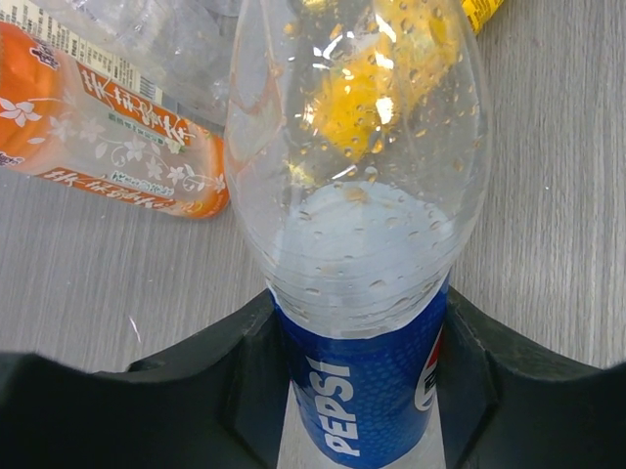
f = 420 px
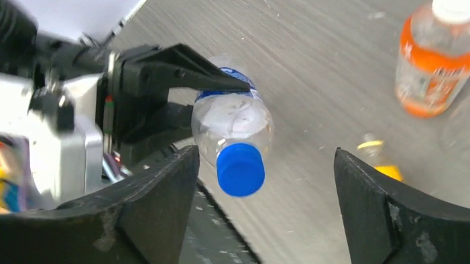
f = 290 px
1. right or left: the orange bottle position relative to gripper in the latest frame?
right
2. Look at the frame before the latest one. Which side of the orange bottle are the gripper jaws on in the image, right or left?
right
